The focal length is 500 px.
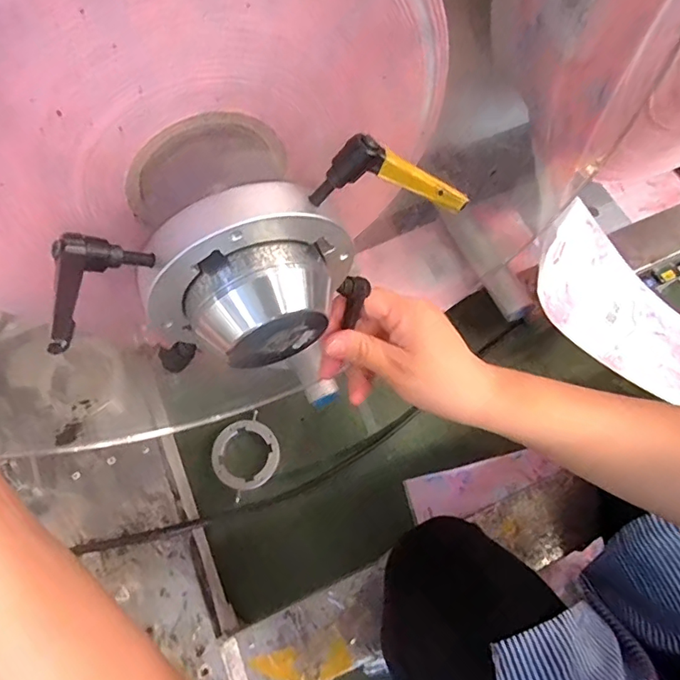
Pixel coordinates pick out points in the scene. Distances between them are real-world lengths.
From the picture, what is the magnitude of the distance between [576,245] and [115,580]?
64.9 centimetres

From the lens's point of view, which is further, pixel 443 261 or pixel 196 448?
pixel 196 448

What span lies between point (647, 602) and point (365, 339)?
16.60 inches

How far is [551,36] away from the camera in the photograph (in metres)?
0.36

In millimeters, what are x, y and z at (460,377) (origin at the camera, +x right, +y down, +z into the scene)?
(78, 24, 326)

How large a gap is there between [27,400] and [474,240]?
61.2 centimetres

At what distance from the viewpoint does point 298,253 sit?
0.23m

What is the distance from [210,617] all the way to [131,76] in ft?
1.81

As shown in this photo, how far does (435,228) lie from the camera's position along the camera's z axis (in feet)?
2.22

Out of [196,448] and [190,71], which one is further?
[196,448]

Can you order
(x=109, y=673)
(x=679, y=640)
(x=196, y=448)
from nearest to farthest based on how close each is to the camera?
(x=109, y=673) → (x=679, y=640) → (x=196, y=448)

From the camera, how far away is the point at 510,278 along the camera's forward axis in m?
0.62

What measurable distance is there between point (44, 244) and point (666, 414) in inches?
14.99

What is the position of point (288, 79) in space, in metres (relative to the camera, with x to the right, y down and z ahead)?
(-0.025, -0.128, 0.242)

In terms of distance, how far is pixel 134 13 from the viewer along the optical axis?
18.5 centimetres

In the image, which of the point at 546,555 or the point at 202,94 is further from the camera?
the point at 546,555

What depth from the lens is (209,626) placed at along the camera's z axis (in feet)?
1.83

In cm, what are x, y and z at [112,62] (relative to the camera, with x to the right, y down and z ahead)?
(-9.3, -11.3, 19.9)

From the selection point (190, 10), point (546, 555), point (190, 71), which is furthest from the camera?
point (546, 555)

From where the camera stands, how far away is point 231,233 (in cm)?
21.0

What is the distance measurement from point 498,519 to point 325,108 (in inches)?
20.23

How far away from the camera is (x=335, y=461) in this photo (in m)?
0.81

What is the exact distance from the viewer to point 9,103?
196mm
